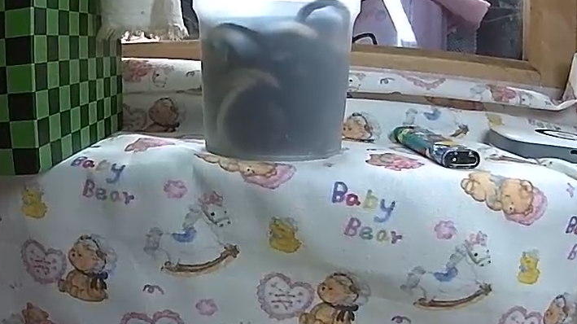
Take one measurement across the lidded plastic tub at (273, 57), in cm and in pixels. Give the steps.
Physical span ≈ 7.8 cm
Opposite edges: (200, 53), (350, 59)
Span in the image = √((350 − 200)² + (59 − 53)²) = 150 px
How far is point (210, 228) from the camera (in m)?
0.246
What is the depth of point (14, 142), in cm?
21.4
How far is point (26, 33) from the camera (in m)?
0.196
